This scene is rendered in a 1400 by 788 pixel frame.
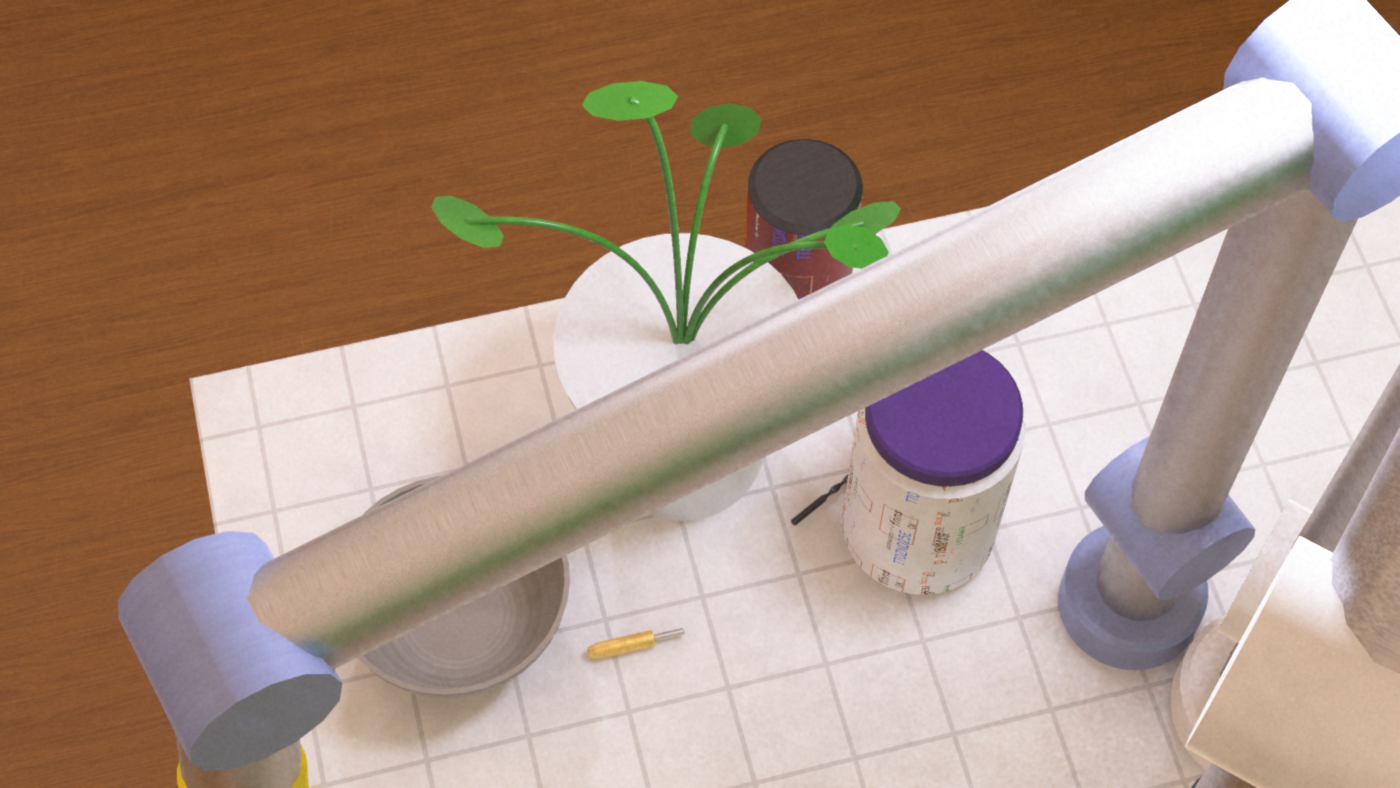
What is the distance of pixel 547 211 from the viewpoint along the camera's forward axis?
2.413 m

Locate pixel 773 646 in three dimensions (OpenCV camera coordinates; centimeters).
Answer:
(4.2, 14.3, 123.6)

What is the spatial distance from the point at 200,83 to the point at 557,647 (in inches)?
56.75

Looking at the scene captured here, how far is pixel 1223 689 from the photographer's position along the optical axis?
654mm

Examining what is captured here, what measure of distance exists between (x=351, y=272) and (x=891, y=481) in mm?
1335

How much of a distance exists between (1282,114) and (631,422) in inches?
10.36

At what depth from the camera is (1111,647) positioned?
1.207 meters

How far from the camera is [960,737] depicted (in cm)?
121.1

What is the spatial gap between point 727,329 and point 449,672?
24.9 cm

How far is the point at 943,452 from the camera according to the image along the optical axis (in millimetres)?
1126

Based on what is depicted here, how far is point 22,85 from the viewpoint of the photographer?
2.491 m

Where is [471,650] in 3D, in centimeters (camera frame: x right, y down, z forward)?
(-12.9, 14.5, 122.9)

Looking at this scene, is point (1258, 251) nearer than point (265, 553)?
No

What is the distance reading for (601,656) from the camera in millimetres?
1225

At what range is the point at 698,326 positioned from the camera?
117.4cm

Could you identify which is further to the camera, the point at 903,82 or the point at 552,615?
the point at 903,82

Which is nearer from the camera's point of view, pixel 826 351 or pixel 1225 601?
pixel 826 351
